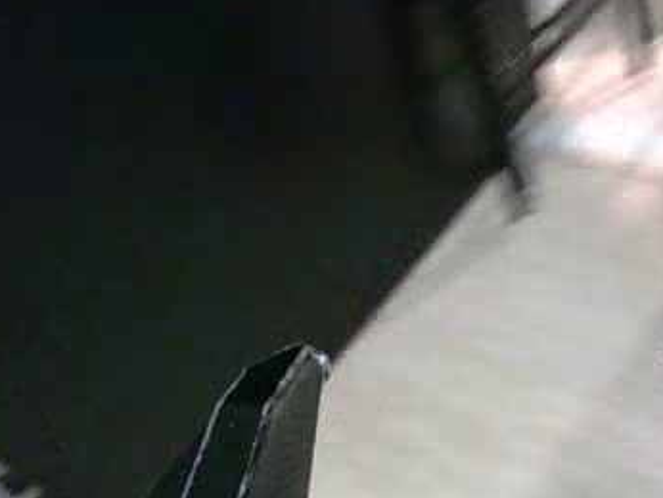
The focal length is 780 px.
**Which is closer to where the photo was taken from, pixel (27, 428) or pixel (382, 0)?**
pixel (27, 428)

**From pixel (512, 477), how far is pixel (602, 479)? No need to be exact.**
4 in

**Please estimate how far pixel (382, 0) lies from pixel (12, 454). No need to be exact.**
24 in

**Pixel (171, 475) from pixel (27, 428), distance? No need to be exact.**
30 in

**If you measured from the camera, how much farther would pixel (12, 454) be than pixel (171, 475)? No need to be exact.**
28 in

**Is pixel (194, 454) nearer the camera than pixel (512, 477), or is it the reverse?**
pixel (194, 454)

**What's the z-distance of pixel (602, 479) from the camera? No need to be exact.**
34 in

